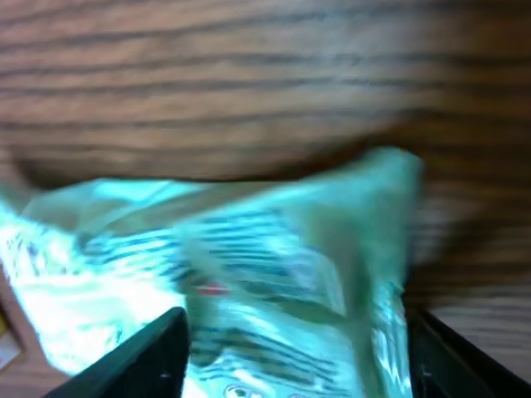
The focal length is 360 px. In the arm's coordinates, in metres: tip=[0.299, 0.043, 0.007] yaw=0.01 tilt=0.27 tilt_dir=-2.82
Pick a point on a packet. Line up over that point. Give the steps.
Packet: pixel (269, 254)
Spot straight below the gripper: (296, 322)
Offset right in the image ~ -0.008 m
Offset up in the image ~ 0.019 m
Image right, in the arm's axes = (cos(yaw), sin(yaw)) = (cos(0.01), sin(0.01)) = (1.000, 0.010)
Image up, in the arm's axes = (-sin(yaw), cos(yaw)) = (-0.010, 1.000)
Move = offset right * image right + offset up * image up = -0.008 * (1.000, 0.010) + 0.019 * (-0.010, 1.000) = (-0.008, 0.019) m
Goal = tip + move = (0.299, 0.043) + (-0.008, 0.019) = (0.291, 0.062) m
Distance to move = sqrt((-0.008)**2 + 0.019**2) = 0.021 m
Lined up already (within 0.02 m)? 0.021 >= 0.02, so no
